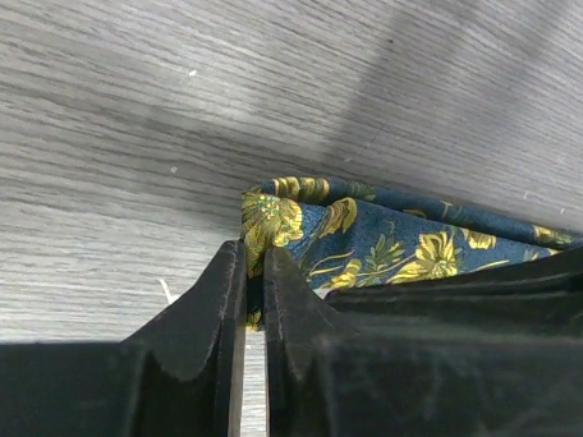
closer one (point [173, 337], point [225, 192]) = Point [173, 337].
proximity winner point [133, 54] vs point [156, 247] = Point [133, 54].
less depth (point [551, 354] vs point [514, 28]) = Point [551, 354].
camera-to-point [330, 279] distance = 194 millimetres.
